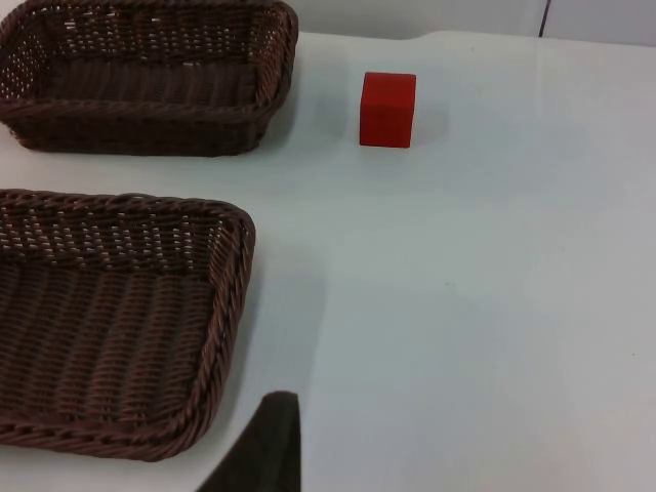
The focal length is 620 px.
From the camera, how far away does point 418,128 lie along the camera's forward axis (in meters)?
0.615

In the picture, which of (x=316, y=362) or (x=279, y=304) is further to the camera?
(x=279, y=304)

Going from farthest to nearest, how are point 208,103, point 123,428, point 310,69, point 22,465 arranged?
point 310,69 → point 208,103 → point 22,465 → point 123,428

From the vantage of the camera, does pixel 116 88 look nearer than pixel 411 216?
No

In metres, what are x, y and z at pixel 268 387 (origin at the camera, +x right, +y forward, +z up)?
(-0.041, 0.435, -0.087)

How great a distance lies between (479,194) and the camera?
554 millimetres

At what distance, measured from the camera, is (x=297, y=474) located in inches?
4.10

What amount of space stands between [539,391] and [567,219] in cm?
17.1

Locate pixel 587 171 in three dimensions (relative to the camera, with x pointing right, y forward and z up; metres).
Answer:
(0.236, 0.569, 0.083)

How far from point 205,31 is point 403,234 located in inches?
12.48

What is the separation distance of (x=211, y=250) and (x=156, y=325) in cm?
6.8

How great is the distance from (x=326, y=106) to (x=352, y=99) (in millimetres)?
28

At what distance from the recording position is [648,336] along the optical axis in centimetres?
45.5

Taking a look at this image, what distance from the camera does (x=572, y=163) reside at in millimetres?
577

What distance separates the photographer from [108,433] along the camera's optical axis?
35.2 centimetres

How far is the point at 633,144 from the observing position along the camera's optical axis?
591 millimetres

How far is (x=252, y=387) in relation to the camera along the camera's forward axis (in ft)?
1.428
